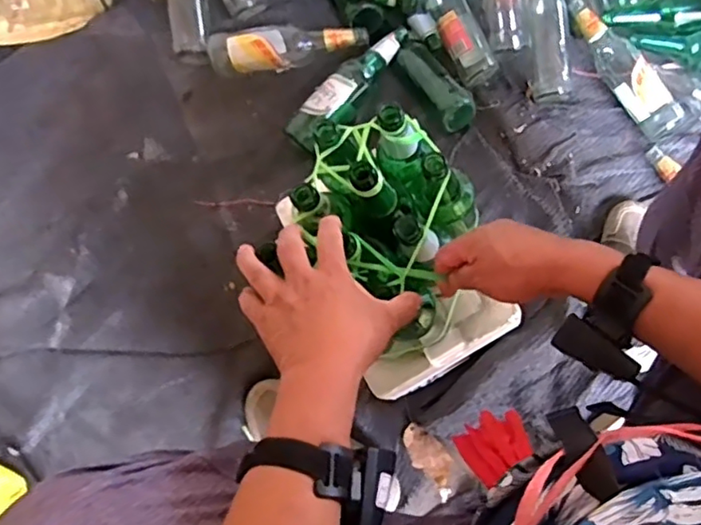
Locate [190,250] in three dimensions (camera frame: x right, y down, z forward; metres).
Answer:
(-0.239, -0.019, 1.011)

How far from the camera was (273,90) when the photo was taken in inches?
41.83

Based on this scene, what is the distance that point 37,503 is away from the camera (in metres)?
0.46

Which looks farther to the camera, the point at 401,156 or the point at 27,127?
the point at 27,127

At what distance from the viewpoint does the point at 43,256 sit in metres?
1.08

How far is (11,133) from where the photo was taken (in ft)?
3.77

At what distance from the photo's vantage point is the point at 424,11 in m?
1.02

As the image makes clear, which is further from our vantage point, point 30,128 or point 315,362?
point 30,128

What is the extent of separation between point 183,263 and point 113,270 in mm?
112

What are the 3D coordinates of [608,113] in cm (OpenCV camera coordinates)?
(43.4, -25.1, 93.3)

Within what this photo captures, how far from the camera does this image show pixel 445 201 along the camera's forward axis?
2.107ft

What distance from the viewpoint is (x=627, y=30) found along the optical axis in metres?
0.91

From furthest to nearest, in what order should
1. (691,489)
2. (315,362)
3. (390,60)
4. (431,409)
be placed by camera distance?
(390,60) > (431,409) > (315,362) > (691,489)

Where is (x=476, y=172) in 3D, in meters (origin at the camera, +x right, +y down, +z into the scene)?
(0.207, -0.145, 0.937)

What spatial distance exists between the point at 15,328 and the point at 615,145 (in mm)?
994

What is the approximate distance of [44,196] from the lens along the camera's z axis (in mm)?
1105

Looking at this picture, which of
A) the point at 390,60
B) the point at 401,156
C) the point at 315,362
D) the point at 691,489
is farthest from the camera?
the point at 390,60

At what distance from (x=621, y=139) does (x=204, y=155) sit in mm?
697

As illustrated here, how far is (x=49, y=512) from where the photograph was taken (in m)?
0.44

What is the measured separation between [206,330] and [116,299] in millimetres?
156

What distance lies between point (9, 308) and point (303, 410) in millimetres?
786

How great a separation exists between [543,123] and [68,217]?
79.6 centimetres

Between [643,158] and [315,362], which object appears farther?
[643,158]
